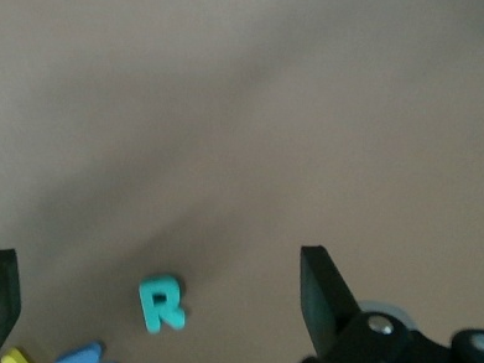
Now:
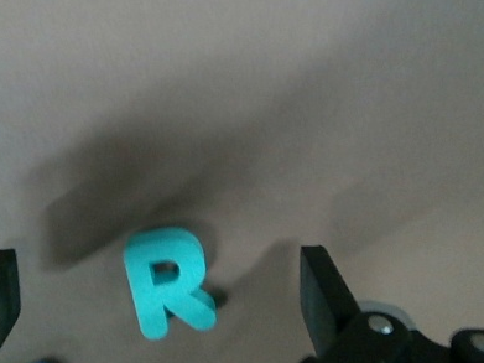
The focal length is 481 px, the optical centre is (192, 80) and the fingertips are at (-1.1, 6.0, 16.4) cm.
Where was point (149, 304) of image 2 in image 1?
[151, 314]
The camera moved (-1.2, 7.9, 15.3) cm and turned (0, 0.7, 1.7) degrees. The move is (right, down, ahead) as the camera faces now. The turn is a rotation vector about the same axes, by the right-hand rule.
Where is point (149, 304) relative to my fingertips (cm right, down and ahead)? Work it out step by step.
Match in image 1: (151, 314)
Lens distortion: small, but the shift is too small to rely on once the turn is undone
Estimated depth ~ 16.0 cm
Right of the camera = (x - centre x) * depth / focal length = (149 - 192) * 16.0 / 481 = -1.4 cm
Down from the camera = (y - centre y) * depth / focal length = (304 - 80) * 16.0 / 481 = 7.5 cm
From the fingertips = (right, down, depth) - fingertips = (-1.4, 7.5, 16.0) - (-1.1, 6.0, 16.4) = (-0.3, 1.5, -0.4) cm
Would closing now pinch that exact spot? maybe
